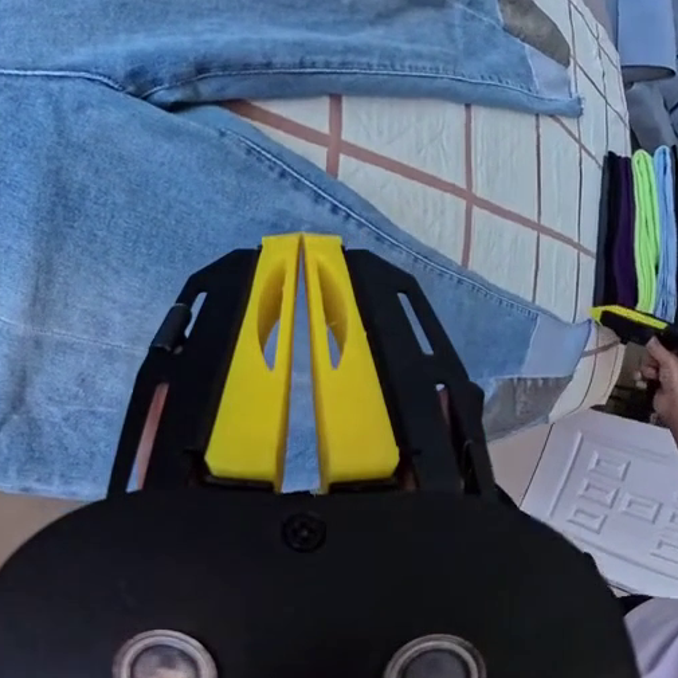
the surface at 108,383 or the surface at 441,198 farther away: the surface at 441,198
farther target (the surface at 565,343, the surface at 117,2): the surface at 565,343
the surface at 133,85 depth value: 19.8 centimeters
the surface at 391,2 distance from viewpoint: 31.2 centimeters
spatial distance the surface at 391,2 to the surface at 117,2: 30.4 centimeters
the surface at 390,86 depth (from camera): 33.4 centimeters
